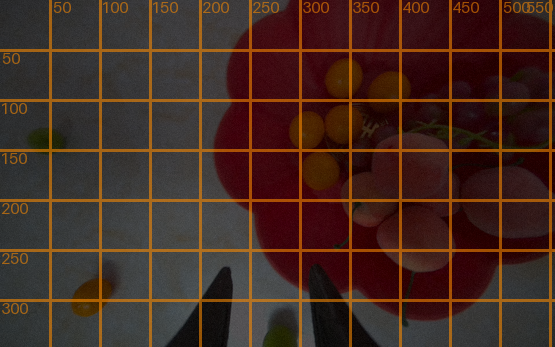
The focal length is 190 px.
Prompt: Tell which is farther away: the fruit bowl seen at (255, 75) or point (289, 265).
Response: fruit bowl seen at (255, 75)

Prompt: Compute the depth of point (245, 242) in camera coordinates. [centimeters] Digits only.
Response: 20.2

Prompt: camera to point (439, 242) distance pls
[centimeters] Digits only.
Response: 12.3

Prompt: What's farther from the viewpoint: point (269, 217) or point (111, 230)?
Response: point (111, 230)

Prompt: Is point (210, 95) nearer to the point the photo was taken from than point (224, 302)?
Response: No.

